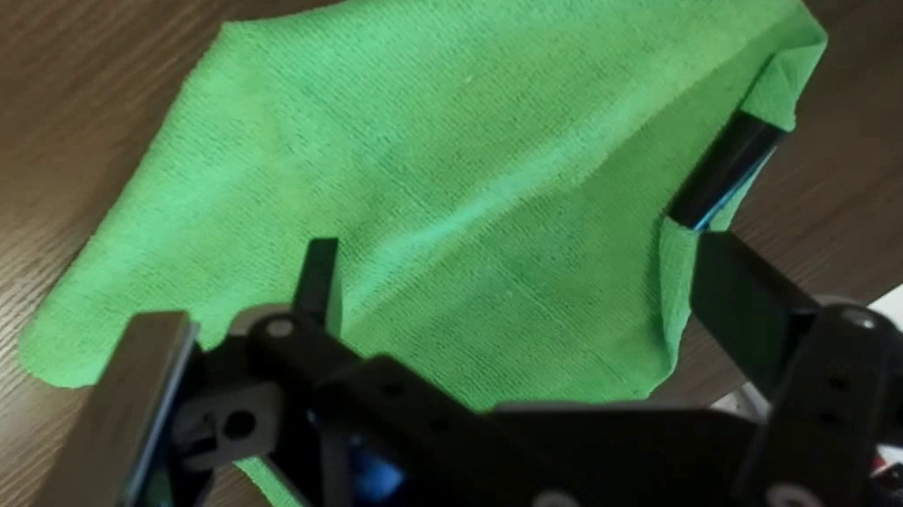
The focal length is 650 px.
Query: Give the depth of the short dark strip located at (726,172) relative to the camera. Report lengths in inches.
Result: 10.4 in
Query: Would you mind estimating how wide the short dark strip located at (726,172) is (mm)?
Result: 19 mm
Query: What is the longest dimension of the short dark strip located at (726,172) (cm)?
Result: 5.2 cm
